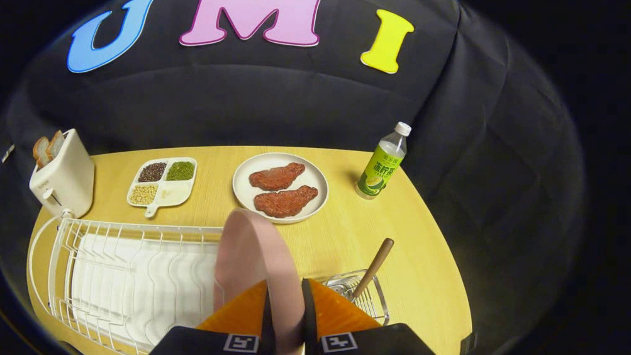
What distance is there between the yellow table at pixel (x=416, y=259) and the brown wooden handle at pixel (x=374, y=267)? Tell me briefly.

It comes to 0.208 m.

Depth check: which is nearer the camera, the point at (x=403, y=253) or the brown wooden handle at pixel (x=374, y=267)? Tell me briefly.

The brown wooden handle at pixel (x=374, y=267), I think.

depth from camera for the point at (x=359, y=302)
Tell me briefly.

Roughly 0.268 m.

quick q: the yellow table at pixel (x=416, y=259) under 0.21 m from the cam? (Y/N)

N

What's the depth of the green bottle at pixel (x=382, y=162) in this frame? Tell me briefly.

Maybe 0.390 m.

